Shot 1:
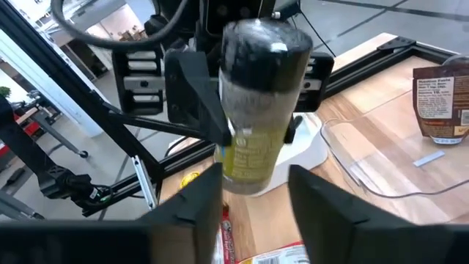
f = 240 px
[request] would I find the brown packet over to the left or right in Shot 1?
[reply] right
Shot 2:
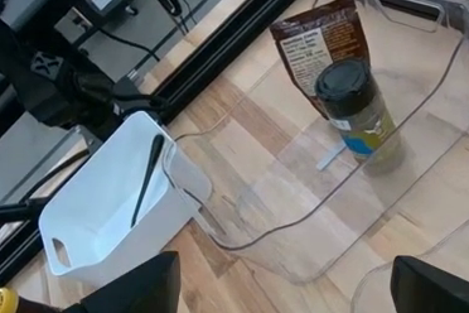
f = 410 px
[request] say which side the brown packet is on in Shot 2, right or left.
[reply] right
